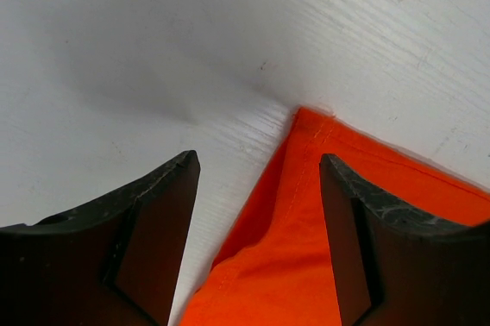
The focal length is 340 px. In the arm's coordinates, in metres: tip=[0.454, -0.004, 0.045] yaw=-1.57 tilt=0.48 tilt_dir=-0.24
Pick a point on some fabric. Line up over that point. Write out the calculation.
Fabric: at (271, 278)
Going straight down, the gripper lands at: (252, 132)
Offset right in the image ~ 0.010 m
Offset up in the image ~ -0.108 m
Image right, in the arm's axes = (cos(yaw), sin(yaw)) = (cos(-1.57), sin(-1.57)) = (0.001, -1.000)
Image up, in the arm's axes = (-sin(yaw), cos(yaw)) = (1.000, 0.001)
Move = offset right * image right + offset up * image up = 0.010 * (0.001, -1.000) + (-0.108) * (1.000, 0.001) = (-0.108, -0.010) m
Target = tip + move = (0.454, -0.004) + (-0.108, -0.010) = (0.346, -0.014) m
Distance to move = sqrt((-0.108)**2 + (-0.010)**2) = 0.108 m
Already lined up (within 0.02 m)? 0.108 >= 0.02, so no
